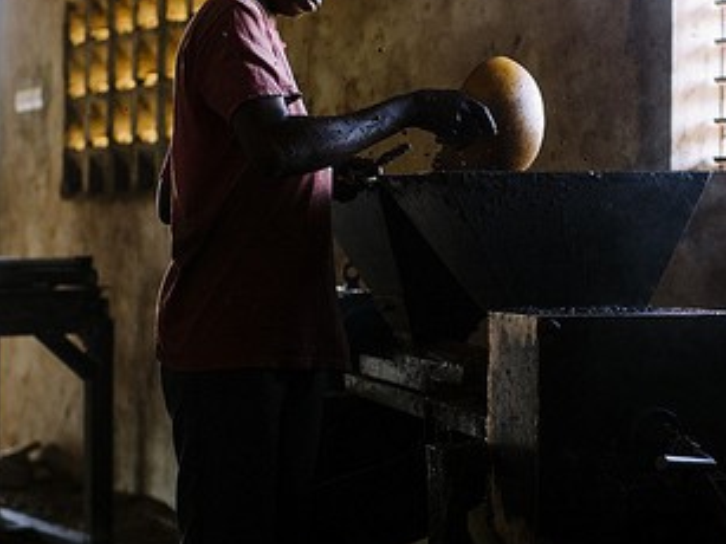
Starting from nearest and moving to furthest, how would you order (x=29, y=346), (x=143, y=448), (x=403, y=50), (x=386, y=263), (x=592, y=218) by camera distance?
1. (x=592, y=218)
2. (x=386, y=263)
3. (x=403, y=50)
4. (x=143, y=448)
5. (x=29, y=346)

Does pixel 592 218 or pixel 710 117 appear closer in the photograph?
pixel 592 218

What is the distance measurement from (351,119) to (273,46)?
28 cm

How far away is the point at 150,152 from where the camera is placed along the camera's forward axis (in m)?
6.21

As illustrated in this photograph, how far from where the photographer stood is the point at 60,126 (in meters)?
7.04

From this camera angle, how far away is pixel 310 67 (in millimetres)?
5147

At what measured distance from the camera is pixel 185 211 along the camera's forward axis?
2742mm

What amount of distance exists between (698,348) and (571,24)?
1929 millimetres

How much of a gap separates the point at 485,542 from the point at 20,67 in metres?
4.53

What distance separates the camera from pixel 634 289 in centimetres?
256

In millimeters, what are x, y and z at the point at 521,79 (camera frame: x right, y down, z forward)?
(362, -441, 2886)

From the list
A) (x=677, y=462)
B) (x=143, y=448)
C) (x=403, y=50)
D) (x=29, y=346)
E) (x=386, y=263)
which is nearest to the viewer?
(x=677, y=462)

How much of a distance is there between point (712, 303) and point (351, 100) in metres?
1.88

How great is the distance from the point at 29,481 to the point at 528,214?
514 cm

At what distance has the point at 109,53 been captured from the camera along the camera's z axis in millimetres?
6539

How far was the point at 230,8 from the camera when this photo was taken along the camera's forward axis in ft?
8.59

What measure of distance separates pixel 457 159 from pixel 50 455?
4821 millimetres

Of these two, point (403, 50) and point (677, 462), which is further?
point (403, 50)

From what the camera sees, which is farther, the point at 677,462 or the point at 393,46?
the point at 393,46

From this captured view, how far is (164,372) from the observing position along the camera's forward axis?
9.26ft

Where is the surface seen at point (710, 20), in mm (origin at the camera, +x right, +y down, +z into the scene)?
(1032, -748, 3684)

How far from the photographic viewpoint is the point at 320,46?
5.09 meters

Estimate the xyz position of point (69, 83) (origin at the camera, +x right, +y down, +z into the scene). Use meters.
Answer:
(-1.56, -1.01, 6.95)
